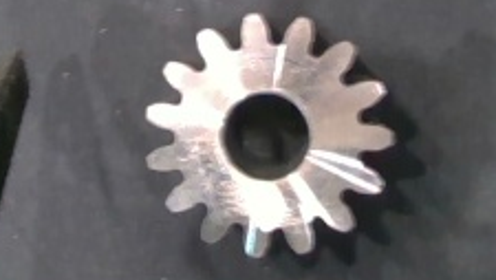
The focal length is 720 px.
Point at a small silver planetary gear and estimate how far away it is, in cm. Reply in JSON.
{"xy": [274, 135], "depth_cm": 12.8}
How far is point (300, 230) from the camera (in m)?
0.12
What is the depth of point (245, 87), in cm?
12.2
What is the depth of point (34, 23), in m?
0.15
